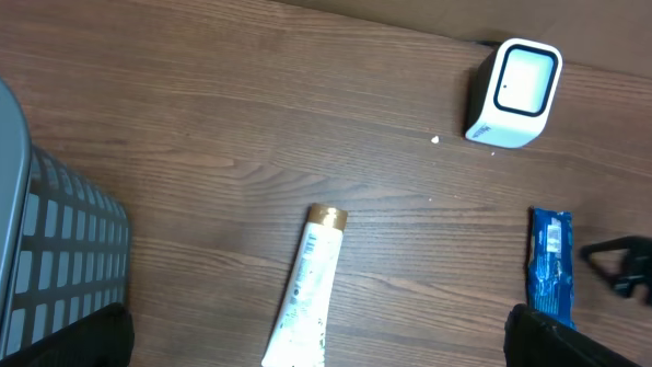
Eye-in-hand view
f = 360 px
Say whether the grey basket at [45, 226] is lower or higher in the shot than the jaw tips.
higher
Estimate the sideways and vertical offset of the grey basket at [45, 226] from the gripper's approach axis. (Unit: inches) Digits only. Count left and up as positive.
(7.2, -2.0)
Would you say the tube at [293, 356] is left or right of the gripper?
left
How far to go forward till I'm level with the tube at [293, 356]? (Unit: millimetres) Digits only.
233
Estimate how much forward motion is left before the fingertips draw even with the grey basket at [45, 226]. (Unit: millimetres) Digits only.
137
